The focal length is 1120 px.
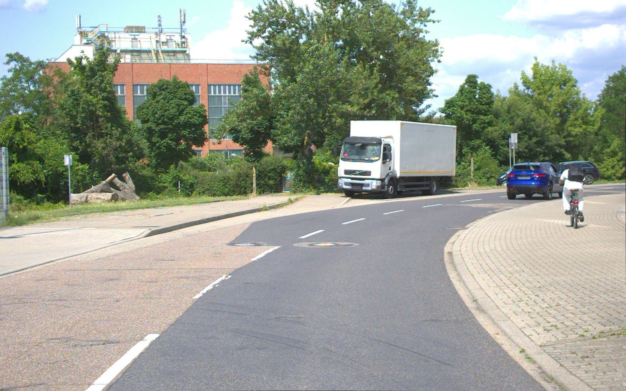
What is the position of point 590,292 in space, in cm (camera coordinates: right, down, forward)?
(347, 124, 1386)

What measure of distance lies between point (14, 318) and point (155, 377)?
408cm

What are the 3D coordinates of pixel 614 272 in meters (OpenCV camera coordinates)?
(4.39, 1.16, 16.15)

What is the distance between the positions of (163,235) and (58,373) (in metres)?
17.9

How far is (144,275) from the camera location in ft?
54.8

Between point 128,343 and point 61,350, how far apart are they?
0.65 metres

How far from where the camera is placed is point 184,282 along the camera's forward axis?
15.6 metres

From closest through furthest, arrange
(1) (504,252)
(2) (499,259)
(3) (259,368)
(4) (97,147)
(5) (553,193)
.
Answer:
(3) (259,368), (2) (499,259), (1) (504,252), (5) (553,193), (4) (97,147)

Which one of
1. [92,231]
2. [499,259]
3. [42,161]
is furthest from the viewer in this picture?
[42,161]

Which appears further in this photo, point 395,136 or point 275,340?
point 395,136

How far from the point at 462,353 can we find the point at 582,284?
5.72 meters

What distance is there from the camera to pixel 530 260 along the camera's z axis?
1883 cm

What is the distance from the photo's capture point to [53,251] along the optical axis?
71.5 ft

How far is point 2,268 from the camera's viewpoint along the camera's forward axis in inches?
720

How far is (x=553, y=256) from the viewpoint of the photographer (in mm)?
19258

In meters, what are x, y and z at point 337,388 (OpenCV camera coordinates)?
(0.19, 1.40, 8.02)

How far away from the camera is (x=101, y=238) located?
80.9 feet

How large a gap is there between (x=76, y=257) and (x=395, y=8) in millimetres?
37602

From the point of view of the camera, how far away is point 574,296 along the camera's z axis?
13535 millimetres

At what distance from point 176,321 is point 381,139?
39.0 m

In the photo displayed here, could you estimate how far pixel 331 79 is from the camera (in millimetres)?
51673

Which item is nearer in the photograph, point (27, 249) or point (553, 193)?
point (27, 249)
